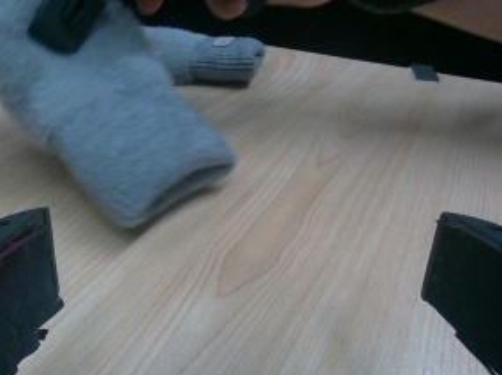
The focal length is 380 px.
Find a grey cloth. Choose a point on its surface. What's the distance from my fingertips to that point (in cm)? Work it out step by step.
Where the fingertips would meet: pixel (237, 236), depth ≈ 11.4 cm
Grey cloth: pixel (99, 108), depth ≈ 19.9 cm
Forward = object depth - fingertip depth = 19.9 - 11.4 = 8.5 cm
Right of the fingertips ≈ -6.4 cm
Down from the fingertips ≈ -6.1 cm
Total distance = √(forward² + right² + down²) = √(8.5² + (-6.4)² + (-6.1)²) = 12.3 cm
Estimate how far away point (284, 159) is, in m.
0.260
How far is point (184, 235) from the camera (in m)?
0.199
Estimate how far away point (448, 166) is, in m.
0.250
